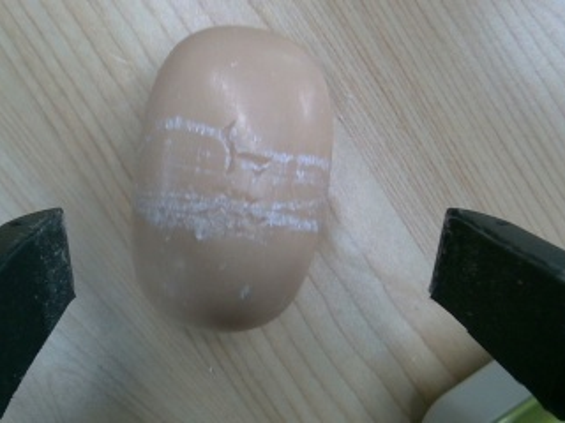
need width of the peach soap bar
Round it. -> 5 centimeters.
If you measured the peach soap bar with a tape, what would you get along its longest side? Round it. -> 9 centimeters.
